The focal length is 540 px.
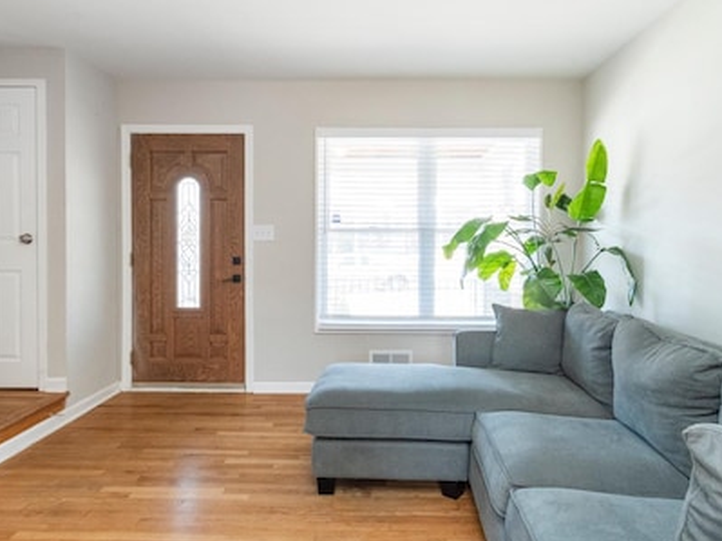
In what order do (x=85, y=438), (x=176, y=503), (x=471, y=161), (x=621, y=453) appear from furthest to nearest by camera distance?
(x=471, y=161) > (x=85, y=438) > (x=176, y=503) > (x=621, y=453)

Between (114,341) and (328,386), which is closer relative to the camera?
(328,386)

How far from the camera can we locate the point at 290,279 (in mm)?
4235

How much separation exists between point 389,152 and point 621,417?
8.59 feet

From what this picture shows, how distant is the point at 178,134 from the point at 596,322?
130 inches

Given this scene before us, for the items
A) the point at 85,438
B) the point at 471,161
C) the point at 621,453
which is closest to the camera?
the point at 621,453

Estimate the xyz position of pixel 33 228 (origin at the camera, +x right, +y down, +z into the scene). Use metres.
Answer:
(-2.18, -0.28, 3.64)

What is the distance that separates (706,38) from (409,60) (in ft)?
5.83

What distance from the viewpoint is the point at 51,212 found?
363 cm

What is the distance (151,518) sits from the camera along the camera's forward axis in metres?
2.37

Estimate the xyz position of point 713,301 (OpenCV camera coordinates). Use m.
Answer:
(1.62, 0.14, 2.46)

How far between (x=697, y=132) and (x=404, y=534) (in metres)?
2.30

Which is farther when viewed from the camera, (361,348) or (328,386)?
(361,348)

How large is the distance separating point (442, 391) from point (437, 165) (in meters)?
2.14

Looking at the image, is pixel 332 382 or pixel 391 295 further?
pixel 391 295

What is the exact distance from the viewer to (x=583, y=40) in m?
3.32

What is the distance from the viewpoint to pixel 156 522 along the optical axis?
2.34 metres

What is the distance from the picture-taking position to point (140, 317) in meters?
4.33

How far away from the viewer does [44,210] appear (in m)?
3.63

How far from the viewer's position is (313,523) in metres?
2.32

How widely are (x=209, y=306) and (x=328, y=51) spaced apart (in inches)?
83.6

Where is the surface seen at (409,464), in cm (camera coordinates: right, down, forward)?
(23, 91, 254)

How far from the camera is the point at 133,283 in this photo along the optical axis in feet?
14.1
